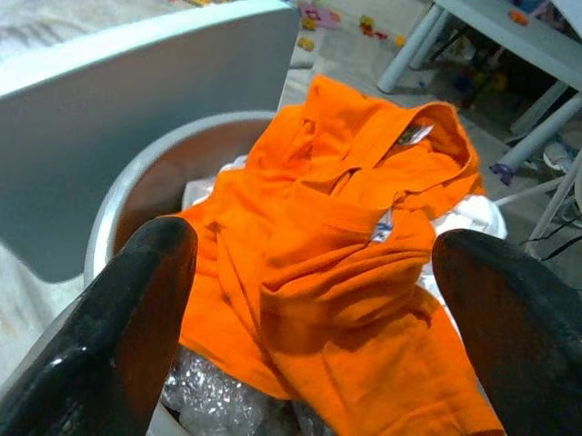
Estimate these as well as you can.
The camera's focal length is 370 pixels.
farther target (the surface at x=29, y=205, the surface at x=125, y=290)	The surface at x=29, y=205
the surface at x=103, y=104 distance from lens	28.2 cm
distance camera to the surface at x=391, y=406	22.4 cm
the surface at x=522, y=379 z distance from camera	6.8 cm
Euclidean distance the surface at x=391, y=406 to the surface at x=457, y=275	16.7 cm
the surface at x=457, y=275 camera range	9.3 cm
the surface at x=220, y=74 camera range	38.3 cm
